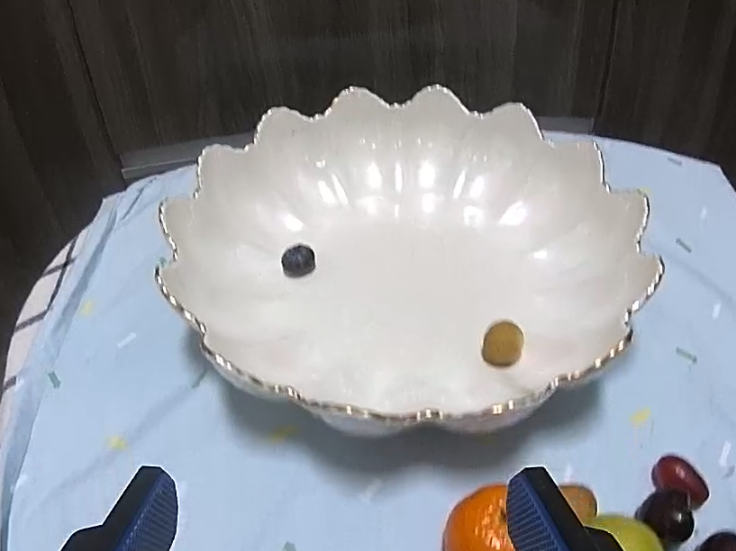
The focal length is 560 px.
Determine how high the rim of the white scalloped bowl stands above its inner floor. about 2.4 inches
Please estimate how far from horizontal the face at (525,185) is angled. about 52°
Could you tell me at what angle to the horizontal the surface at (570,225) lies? about 53°
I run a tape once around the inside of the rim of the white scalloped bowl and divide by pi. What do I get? about 10.6 inches
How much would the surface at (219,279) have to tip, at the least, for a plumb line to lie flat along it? about 38°
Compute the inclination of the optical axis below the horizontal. about 43°
